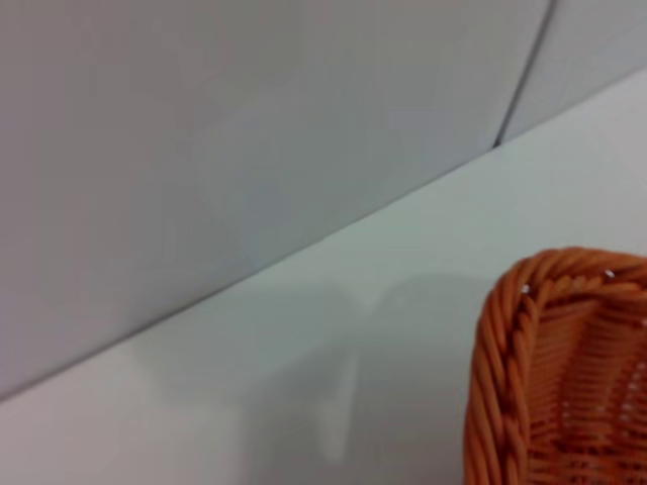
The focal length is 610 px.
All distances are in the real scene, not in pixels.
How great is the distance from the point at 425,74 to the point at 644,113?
18.3cm

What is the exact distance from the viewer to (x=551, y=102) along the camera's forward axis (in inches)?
13.09

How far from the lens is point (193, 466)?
0.272 metres

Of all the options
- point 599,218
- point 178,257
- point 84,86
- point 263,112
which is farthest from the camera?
point 599,218

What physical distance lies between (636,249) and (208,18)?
250 millimetres

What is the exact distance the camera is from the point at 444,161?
323mm

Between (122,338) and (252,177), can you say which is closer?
(252,177)

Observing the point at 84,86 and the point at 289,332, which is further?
the point at 289,332

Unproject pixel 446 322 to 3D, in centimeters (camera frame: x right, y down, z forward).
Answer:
(6.3, 3.8, 30.1)

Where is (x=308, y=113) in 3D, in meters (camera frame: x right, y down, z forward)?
(-0.003, -0.047, 0.220)

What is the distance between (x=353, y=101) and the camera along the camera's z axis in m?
0.229

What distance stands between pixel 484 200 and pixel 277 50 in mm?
183

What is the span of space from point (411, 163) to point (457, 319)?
8.0 centimetres

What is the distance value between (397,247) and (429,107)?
82mm

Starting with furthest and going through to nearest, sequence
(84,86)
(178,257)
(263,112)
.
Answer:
(178,257) > (263,112) > (84,86)

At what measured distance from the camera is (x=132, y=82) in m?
0.165

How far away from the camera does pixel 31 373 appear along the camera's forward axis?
0.281 m

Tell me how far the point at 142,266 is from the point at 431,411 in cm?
14.3

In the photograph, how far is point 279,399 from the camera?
28.5 cm

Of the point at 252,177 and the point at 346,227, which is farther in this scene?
the point at 346,227

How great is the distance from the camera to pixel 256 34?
0.571ft

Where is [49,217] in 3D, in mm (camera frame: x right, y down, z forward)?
(-84, -9, 195)

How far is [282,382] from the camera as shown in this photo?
289 millimetres
